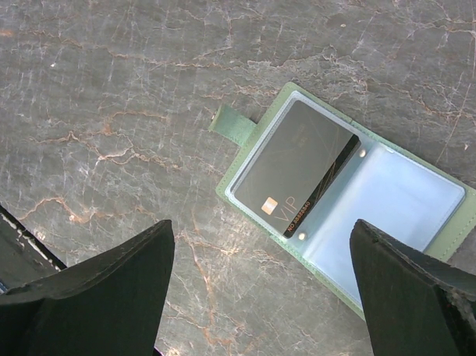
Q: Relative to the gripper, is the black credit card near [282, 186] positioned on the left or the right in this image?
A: Right
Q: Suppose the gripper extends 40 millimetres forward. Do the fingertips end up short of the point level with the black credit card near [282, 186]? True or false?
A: True
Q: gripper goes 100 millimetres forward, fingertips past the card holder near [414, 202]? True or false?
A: True
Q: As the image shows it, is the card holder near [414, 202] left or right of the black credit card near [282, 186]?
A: Right
